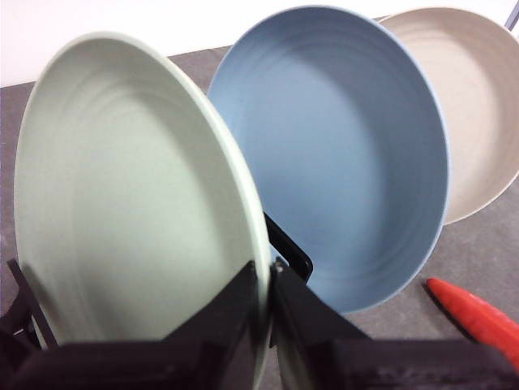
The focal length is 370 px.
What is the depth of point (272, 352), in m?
0.280
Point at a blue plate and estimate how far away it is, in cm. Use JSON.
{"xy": [327, 105], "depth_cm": 25.6}
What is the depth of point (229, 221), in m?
0.142
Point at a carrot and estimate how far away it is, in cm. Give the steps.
Position in the image: (489, 325)
Edge pixels: (468, 332), (489, 304)
Span in the image = √((489 - 468)² + (332 - 304)²) = 35 px
Actual span ≈ 2.9 cm
Distance from the camera = focal length × actual span / span in the image = 370 × 2.9 / 35 = 30.7 cm
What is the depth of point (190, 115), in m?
0.139
